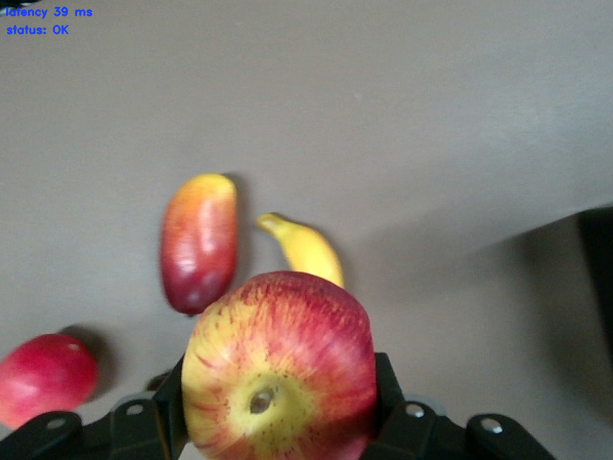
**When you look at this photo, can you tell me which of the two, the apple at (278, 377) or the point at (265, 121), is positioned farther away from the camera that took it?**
the point at (265, 121)

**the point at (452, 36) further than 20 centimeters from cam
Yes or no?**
yes

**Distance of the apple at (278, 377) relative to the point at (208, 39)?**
34.1 centimeters

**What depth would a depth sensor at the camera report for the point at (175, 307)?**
33.0 centimeters

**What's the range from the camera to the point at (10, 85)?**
37.9 centimeters

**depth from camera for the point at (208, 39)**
36.6 centimeters

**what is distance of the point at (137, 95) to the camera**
37.2 centimeters

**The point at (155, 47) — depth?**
36.9 centimeters

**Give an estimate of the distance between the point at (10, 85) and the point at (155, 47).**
14.5 centimeters

